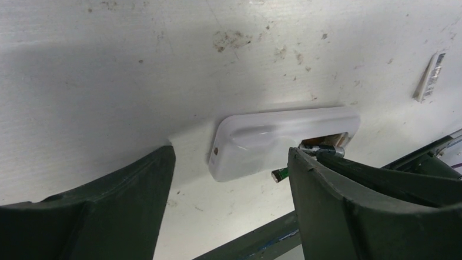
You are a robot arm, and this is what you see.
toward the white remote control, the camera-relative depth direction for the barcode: closer
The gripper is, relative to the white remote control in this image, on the left.
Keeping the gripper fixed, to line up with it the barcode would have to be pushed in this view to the left.
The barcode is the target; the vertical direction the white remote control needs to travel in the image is up.
